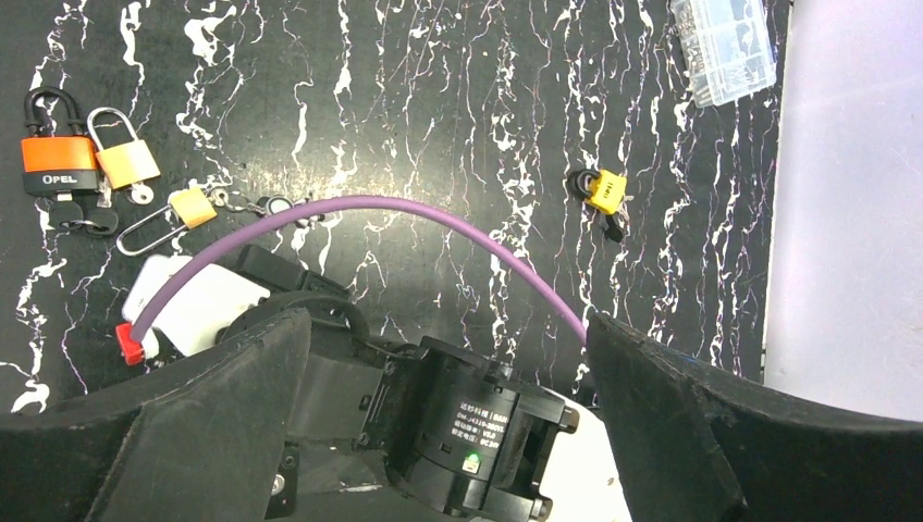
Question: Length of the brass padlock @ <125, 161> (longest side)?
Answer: 0.08 m.

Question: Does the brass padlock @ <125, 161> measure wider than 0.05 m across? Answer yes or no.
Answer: No.

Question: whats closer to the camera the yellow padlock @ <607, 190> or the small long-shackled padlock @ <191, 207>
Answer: The small long-shackled padlock.

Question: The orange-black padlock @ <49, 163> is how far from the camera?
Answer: 0.35 m.

